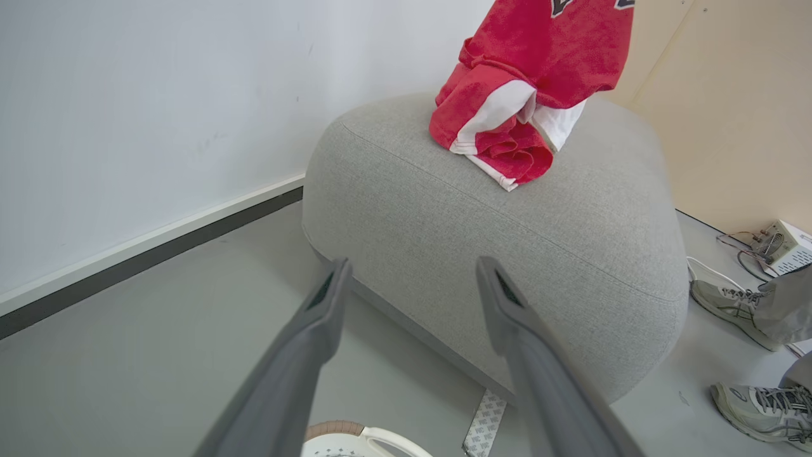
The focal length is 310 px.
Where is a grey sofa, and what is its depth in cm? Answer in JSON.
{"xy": [507, 234], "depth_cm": 36.6}
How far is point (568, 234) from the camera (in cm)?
35.6
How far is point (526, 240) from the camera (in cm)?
36.0
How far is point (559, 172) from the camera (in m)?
0.42
